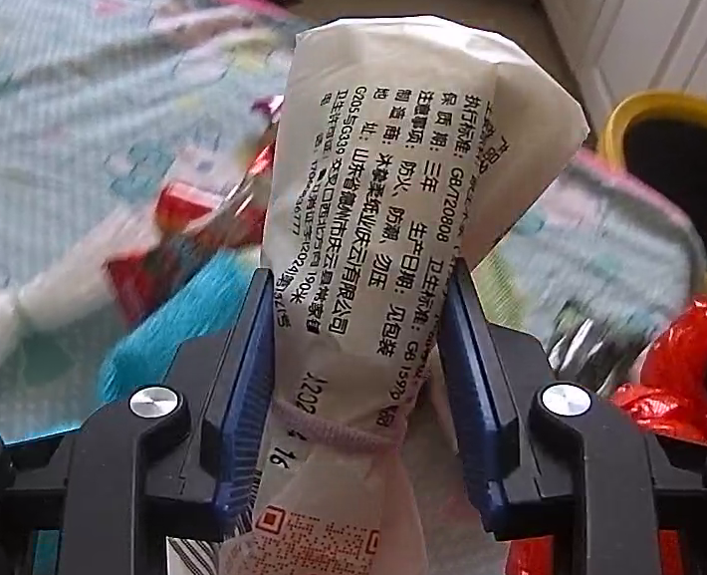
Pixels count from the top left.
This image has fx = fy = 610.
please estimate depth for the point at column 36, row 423 It's roughly 23.6 cm from the lens.
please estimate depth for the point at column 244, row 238 It's roughly 26.2 cm from the lens.
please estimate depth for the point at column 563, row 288 It's roughly 32.7 cm from the lens.
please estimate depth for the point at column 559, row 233 It's roughly 35.0 cm from the lens.
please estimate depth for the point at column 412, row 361 It's roughly 11.4 cm from the lens.
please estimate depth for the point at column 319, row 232 It's roughly 11.5 cm from the lens.
